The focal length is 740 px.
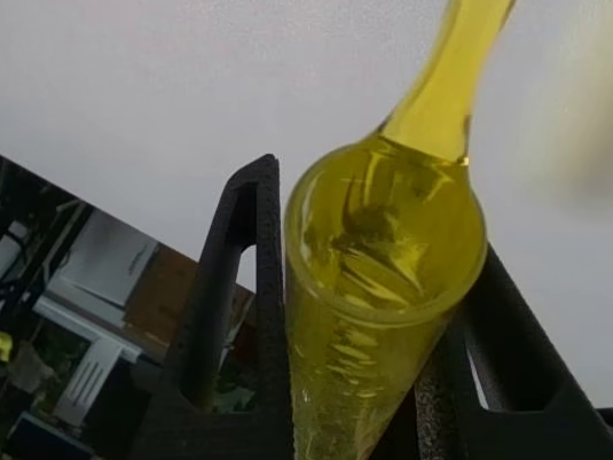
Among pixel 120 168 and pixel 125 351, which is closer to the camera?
pixel 120 168

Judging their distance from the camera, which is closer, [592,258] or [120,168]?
[592,258]

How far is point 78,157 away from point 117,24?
0.15 metres

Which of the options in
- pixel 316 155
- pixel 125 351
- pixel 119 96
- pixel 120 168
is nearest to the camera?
pixel 316 155

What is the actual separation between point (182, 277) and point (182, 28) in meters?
2.36

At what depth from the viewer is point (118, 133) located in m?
0.34

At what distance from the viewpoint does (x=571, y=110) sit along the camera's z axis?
19.5cm

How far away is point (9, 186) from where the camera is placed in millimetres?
1351

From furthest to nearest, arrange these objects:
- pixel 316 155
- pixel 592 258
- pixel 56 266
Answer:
pixel 56 266
pixel 316 155
pixel 592 258

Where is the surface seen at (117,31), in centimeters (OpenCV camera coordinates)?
(-6.8, -7.2, 26.2)

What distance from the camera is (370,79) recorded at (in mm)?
222

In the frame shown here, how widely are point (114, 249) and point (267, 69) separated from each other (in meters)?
2.65

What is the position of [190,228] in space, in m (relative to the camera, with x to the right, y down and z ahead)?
(-0.066, -0.001, 0.415)

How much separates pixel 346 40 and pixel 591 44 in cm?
6.8

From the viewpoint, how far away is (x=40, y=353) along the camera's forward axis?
279.3 centimetres

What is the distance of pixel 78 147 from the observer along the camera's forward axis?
378 mm

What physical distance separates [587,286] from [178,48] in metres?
0.17

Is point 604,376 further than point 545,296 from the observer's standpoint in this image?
Yes

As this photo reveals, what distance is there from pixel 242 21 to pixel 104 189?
0.725 ft

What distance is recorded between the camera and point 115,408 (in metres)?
2.82

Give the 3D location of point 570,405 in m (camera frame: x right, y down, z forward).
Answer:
(0.029, 0.020, 0.084)

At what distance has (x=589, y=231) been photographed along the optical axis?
0.24 m

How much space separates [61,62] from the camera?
0.30 m
